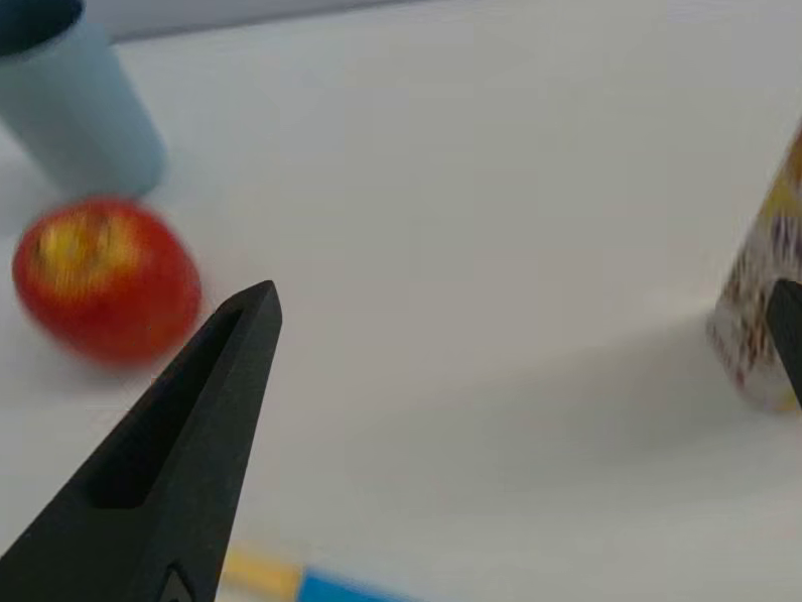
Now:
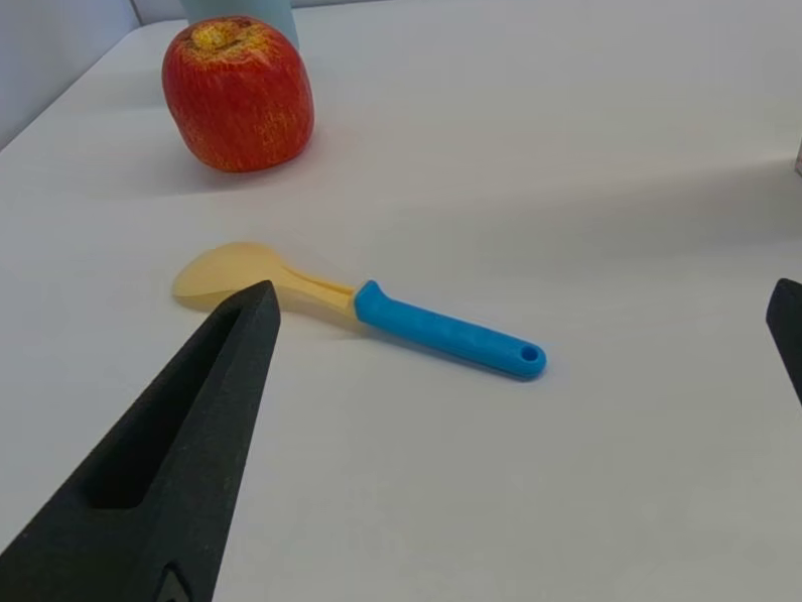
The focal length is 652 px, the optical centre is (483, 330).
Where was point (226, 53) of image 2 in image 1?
[91, 277]
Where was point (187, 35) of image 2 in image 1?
[37, 243]
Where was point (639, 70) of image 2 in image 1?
[544, 161]
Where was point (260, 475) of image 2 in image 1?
out of view
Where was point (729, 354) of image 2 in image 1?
out of view
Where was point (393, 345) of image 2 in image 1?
out of view
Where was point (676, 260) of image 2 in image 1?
[600, 478]
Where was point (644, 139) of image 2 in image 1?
[557, 284]
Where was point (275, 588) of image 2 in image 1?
out of view
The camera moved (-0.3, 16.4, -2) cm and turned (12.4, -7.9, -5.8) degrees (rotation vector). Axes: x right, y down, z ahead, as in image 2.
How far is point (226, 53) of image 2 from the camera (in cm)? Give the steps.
Same point in image 1: (91, 277)
Lens distortion: small
Corrected for the turn = (91, 277) rotated by (-12.4, 7.9, 5.8) degrees = (205, 385)
Disparity in y = 385 − 53 = 332 px
Pixels from centre = 385 − 330 = 55 px
Depth = (focal length × move down − pixels from centre × move ahead) ÷ disparity = (652 × 16.4 − 55 × (-2)) ÷ 332 = (10692.8 − (-110)) ÷ 332 = 10802.8 ÷ 332 = 32.5 cm
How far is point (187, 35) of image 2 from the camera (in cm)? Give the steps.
Same point in image 1: (37, 243)
Lens distortion: small
Corrected for the turn = (37, 243) rotated by (-12.4, 7.9, 5.8) degrees = (165, 349)
Disparity in y = 349 − 35 = 314 px
Pixels from centre = 349 − 330 = 19 px
Depth = (focal length × move down − pixels from centre × move ahead) ÷ disparity = (652 × 16.4 − 19 × (-2)) ÷ 314 = (10692.8 − (-38)) ÷ 314 = 10730.8 ÷ 314 = 34.2 cm
